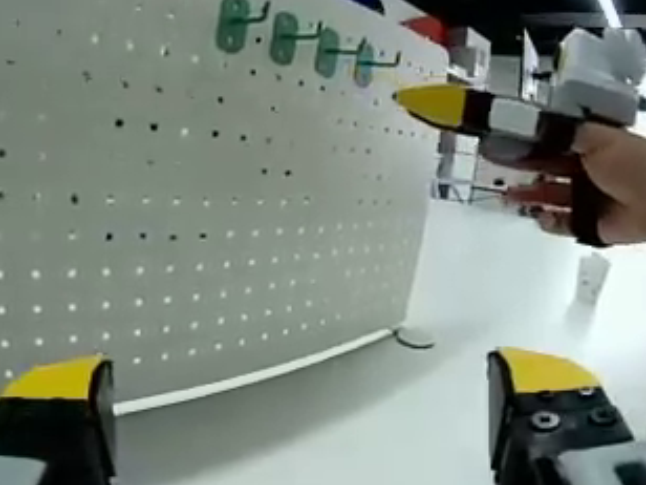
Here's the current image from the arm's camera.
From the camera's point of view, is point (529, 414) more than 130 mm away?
No
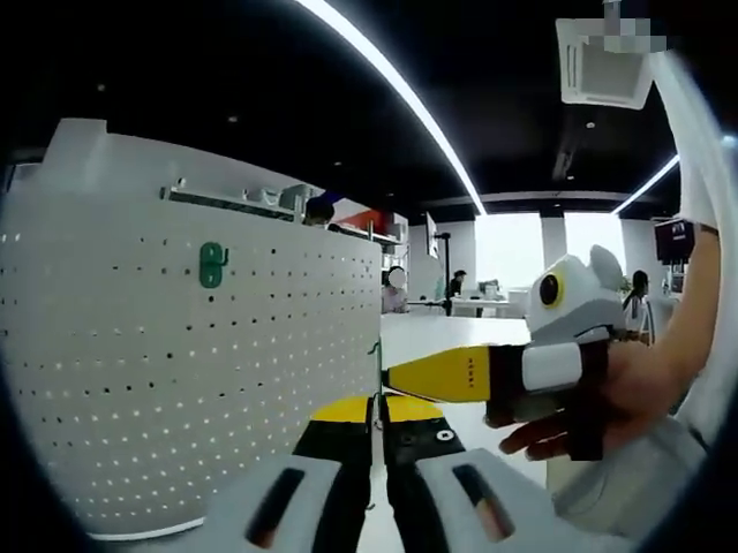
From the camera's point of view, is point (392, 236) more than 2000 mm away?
Yes
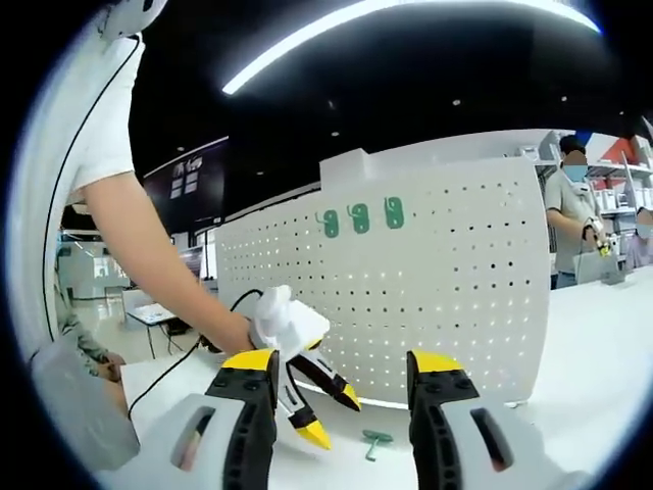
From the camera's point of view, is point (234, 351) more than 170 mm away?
Yes
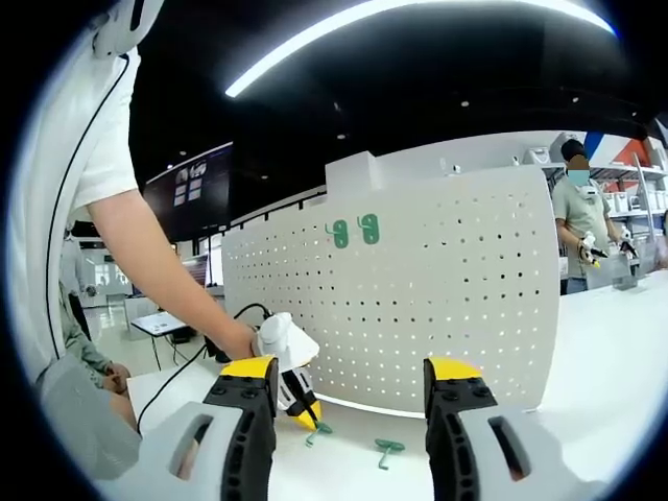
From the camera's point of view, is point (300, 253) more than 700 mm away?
No
